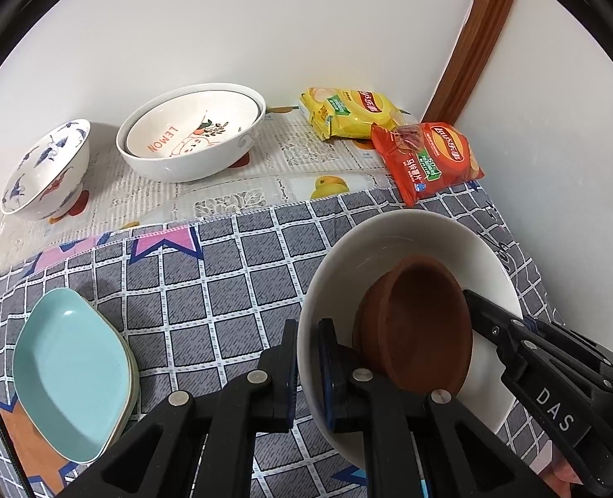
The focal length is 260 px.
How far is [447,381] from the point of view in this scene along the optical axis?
0.101 metres

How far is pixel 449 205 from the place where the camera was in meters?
0.333

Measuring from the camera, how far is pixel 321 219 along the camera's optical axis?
27.6 cm

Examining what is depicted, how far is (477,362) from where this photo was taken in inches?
4.56

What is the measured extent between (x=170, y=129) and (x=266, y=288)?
0.289 meters

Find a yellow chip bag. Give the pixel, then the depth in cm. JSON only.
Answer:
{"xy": [348, 112], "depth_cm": 33.4}

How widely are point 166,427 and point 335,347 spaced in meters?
0.064

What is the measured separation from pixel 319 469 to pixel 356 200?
0.283m

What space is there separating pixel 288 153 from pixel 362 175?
4.18 inches

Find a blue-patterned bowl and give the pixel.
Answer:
(46, 168)

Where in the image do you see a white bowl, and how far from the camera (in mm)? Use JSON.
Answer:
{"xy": [398, 240], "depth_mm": 125}

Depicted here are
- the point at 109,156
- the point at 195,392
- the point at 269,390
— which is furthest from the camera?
the point at 109,156

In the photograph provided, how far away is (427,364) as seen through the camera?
111 millimetres

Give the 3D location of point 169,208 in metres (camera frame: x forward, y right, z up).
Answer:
(0.252, -0.152, 0.046)

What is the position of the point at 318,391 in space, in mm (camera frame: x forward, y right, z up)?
(84, 5, -53)

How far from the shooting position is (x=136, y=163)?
0.216m

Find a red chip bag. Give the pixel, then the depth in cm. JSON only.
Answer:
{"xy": [432, 155], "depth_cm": 30.4}

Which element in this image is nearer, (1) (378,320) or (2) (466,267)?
(1) (378,320)

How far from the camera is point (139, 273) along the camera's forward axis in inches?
8.41

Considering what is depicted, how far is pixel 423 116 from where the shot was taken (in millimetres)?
536

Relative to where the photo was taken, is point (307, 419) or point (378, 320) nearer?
point (378, 320)
